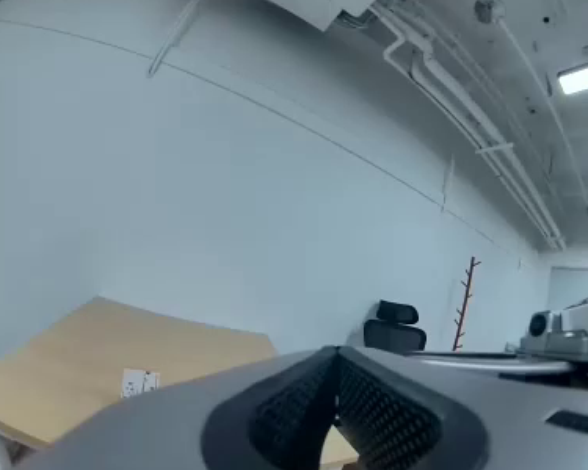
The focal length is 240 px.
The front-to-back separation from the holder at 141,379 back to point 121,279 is 0.54 m.
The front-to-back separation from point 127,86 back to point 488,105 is 0.46 m.
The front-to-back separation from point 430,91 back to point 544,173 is 0.63 m.
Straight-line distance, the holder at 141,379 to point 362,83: 2.09 m.
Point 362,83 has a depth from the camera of 1.57 m.
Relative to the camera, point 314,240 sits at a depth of 1.45 m.
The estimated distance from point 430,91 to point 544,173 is 2.32 m.
